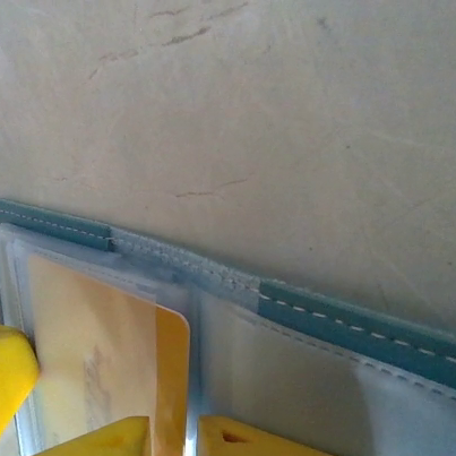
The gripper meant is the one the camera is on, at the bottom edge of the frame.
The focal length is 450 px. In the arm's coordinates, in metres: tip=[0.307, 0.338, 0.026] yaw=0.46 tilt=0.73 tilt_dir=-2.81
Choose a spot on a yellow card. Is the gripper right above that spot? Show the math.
Yellow card: pixel (106, 363)
Where the gripper would land: (179, 435)
Error right in the image ≈ -0.025 m
Error up in the image ≈ 0.006 m
Image right, in the arm's axes = (cos(yaw), sin(yaw)) = (cos(0.46), sin(0.46)) = (0.896, 0.444)
Image up, in the arm's axes = (-sin(yaw), cos(yaw)) = (-0.444, 0.896)
Move = error right × image right + error up × image up = -0.025 × (0.896, 0.444) + 0.006 × (-0.444, 0.896) = (-0.025, -0.006) m
Target = tip + move = (0.307, 0.338) + (-0.025, -0.006) = (0.282, 0.332) m
Distance to move = √((-0.025)² + (-0.006)²) = 0.026 m
Lined up (within 0.02 m)? 0.026 ≥ 0.02, so no
